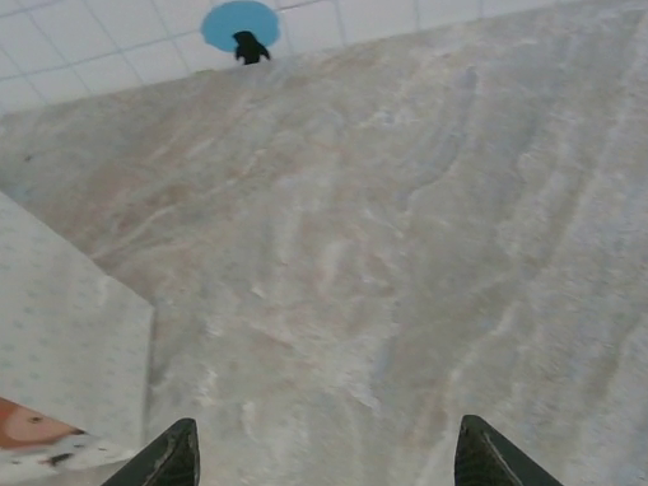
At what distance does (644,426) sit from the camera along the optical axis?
24.3 centimetres

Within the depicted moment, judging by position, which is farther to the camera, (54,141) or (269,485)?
(54,141)

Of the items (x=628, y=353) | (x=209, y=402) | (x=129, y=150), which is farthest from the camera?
(x=129, y=150)

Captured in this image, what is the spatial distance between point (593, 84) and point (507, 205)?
133 mm

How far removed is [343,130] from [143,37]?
291 mm

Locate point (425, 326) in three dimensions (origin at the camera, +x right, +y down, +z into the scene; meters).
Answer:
(0.063, 0.052, 0.309)

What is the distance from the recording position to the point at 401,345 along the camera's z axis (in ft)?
1.004

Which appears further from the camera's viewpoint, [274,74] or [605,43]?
[274,74]

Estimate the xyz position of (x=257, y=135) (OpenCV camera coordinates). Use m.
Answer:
(-0.062, -0.101, 0.472)

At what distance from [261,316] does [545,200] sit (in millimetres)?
210

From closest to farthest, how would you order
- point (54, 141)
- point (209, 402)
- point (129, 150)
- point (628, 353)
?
point (628, 353) → point (209, 402) → point (129, 150) → point (54, 141)

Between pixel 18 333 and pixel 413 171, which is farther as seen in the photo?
pixel 413 171

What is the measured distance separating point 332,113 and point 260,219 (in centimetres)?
12.6

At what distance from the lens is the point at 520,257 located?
31.8cm

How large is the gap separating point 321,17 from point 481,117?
0.222 m

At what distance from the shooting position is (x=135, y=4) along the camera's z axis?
538 mm

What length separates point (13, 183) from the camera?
0.554 m

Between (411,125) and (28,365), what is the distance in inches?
12.73

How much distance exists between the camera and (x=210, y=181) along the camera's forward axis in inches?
17.83

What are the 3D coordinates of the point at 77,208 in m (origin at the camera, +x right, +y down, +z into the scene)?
(-0.246, -0.035, 0.492)

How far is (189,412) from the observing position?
321 millimetres

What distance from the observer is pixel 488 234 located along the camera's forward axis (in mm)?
334

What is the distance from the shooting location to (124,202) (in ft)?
1.552
